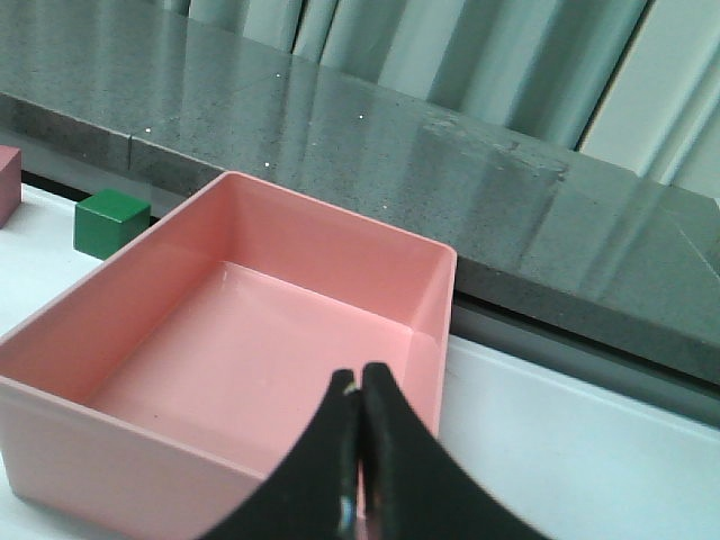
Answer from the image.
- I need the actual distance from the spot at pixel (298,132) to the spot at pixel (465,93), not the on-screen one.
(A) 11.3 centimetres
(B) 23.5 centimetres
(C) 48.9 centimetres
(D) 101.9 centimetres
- (C)
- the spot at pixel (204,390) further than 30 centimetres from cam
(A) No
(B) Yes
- (B)
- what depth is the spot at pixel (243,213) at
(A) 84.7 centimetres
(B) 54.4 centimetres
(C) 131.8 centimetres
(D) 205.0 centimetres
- (B)
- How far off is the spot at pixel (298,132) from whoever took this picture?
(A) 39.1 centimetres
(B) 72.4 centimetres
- (B)
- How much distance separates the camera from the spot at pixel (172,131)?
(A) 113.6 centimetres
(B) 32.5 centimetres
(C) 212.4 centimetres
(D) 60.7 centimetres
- (D)
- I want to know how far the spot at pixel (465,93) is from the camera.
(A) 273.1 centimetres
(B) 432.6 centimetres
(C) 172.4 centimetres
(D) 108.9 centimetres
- (D)
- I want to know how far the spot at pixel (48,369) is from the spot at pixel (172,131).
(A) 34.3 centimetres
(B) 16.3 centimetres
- (A)
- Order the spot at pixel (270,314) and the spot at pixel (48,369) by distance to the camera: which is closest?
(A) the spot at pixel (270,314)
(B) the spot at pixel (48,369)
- (B)
